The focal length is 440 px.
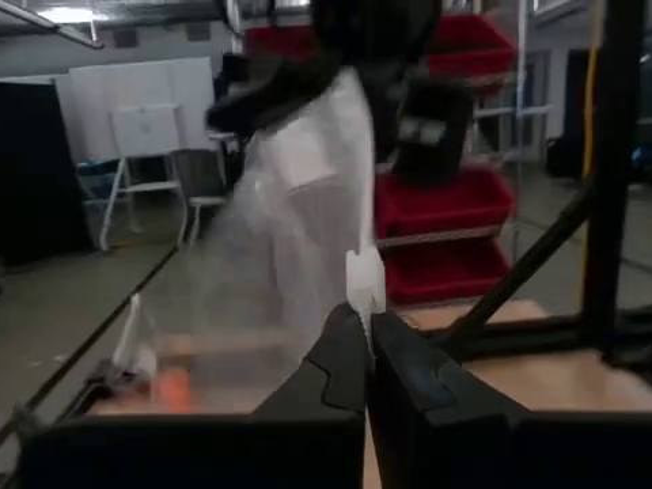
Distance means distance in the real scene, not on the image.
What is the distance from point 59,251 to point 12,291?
2.363 feet

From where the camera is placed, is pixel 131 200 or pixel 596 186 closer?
pixel 596 186

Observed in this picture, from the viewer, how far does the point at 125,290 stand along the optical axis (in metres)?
3.348

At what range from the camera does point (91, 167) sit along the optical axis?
14.766 ft

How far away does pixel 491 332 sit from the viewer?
2.183ft

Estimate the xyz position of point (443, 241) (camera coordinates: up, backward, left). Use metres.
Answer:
(0.016, -2.064, -0.550)

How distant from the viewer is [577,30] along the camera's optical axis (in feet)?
16.634

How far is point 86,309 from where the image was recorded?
304.2 cm

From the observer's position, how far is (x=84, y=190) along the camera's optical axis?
4472mm

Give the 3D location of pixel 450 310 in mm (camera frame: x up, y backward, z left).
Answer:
(-118, -785, -222)

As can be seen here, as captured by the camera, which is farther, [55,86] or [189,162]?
[55,86]

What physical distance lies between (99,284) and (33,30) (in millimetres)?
2850

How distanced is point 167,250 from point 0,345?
1.914 metres

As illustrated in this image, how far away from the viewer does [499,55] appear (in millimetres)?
1774

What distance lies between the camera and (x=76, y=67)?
4481 millimetres

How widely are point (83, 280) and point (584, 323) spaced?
383.3 cm

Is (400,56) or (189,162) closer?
(400,56)

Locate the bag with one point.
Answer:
[294, 226]
